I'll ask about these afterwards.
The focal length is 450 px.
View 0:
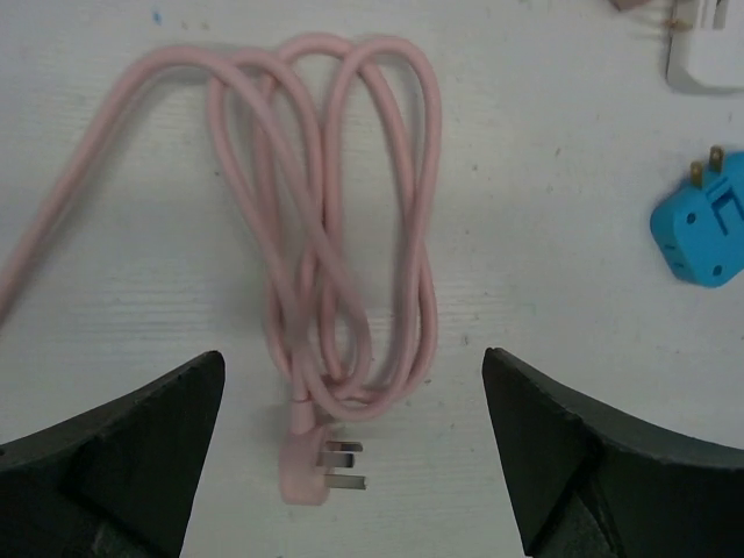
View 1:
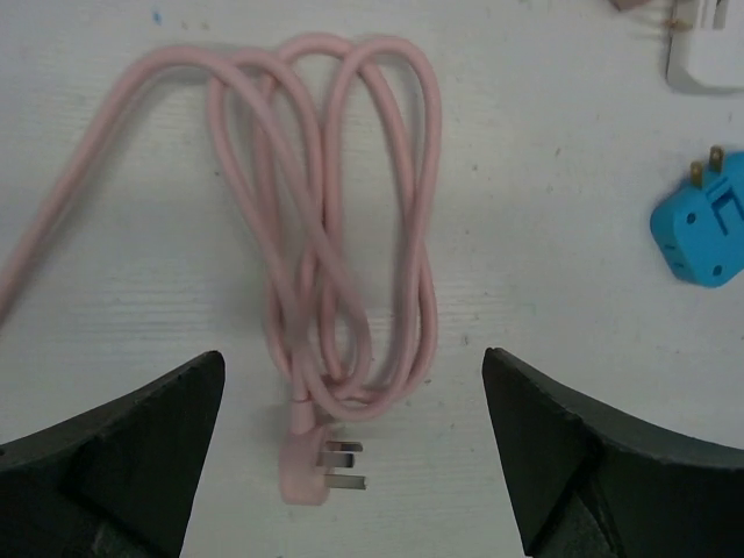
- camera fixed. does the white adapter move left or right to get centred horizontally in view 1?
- Left
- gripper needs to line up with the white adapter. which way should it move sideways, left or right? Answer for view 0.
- Right
